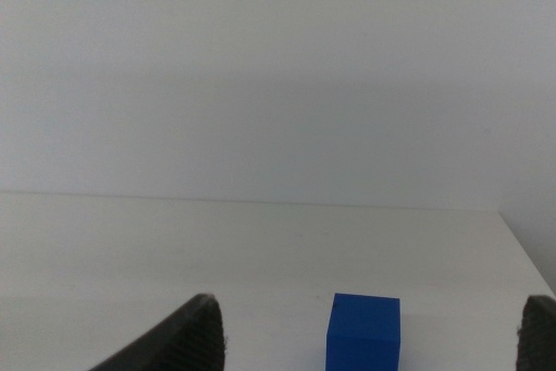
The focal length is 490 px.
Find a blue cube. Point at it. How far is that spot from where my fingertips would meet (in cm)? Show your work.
Where the fingertips would meet: at (371, 331), depth ≈ 11.9 cm
Blue cube: at (365, 339), depth ≈ 32.4 cm
Ahead = object depth − fingertip depth = 32.4 − 11.9 = 20.5 cm
Right of the fingertips ≈ 0.9 cm
Down from the fingertips ≈ 6.1 cm
Distance = √(ahead² + right² + down²) = √(20.5² + 0.9² + 6.1²) = 21.4 cm
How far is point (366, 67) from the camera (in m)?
0.598
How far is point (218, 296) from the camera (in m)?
0.456
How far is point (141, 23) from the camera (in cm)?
58.1
